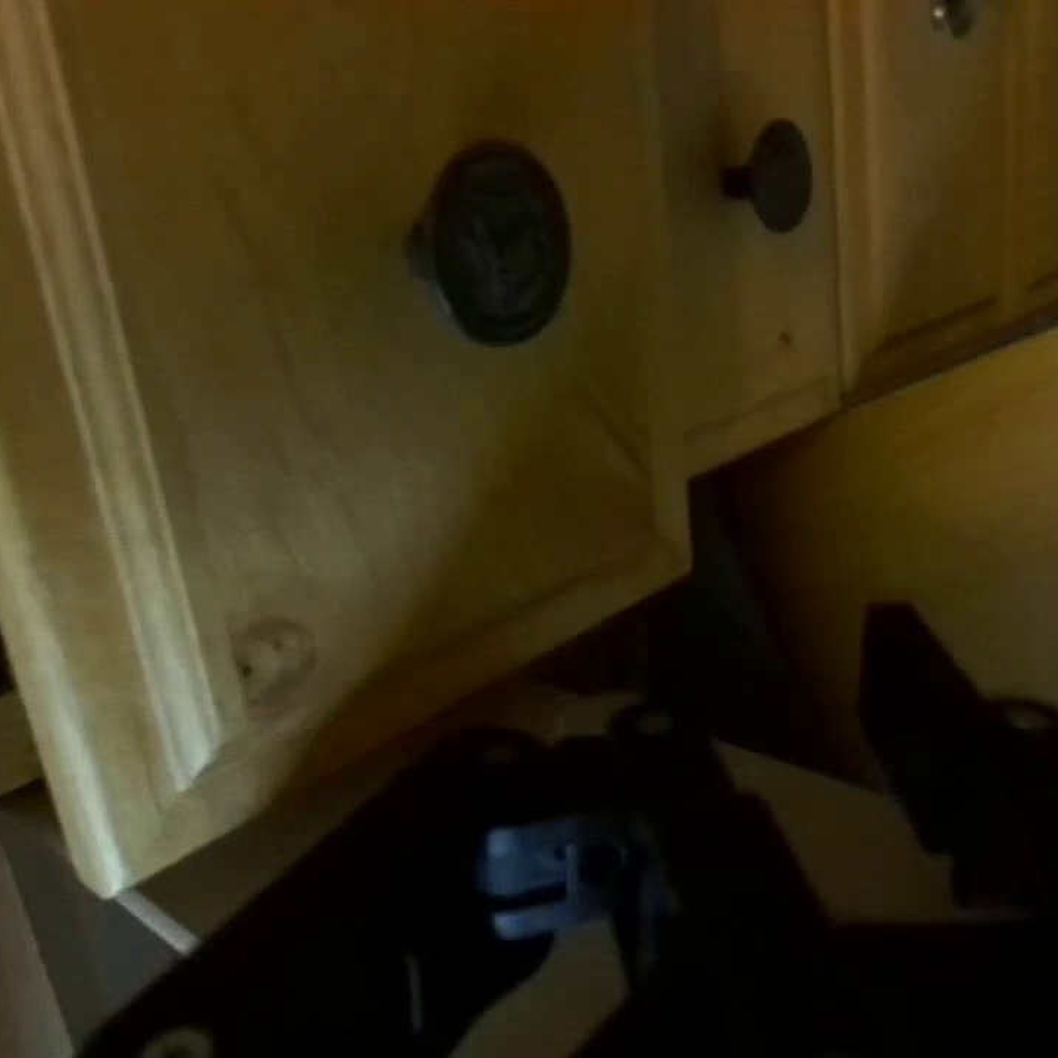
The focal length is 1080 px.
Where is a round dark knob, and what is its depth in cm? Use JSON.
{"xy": [500, 243], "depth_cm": 17.4}
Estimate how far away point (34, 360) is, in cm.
14.3
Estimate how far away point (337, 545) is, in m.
0.181
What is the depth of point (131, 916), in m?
0.181
